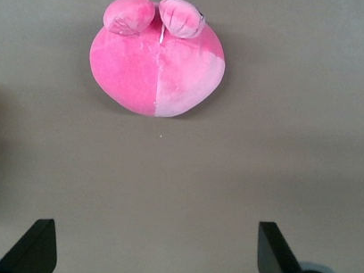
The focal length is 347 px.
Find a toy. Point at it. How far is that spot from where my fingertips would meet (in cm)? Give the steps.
Where the fingertips would meet: at (160, 230), depth ≈ 16.4 cm
Toy: at (160, 68), depth ≈ 41.7 cm
Forward = object depth - fingertip depth = 41.7 - 16.4 = 25.3 cm
Right of the fingertips ≈ -1.7 cm
Down from the fingertips ≈ -10.4 cm
Distance = √(forward² + right² + down²) = √(25.3² + (-1.7)² + (-10.4)²) = 27.4 cm
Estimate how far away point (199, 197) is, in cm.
59.2
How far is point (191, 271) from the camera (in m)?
0.615
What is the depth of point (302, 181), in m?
0.585
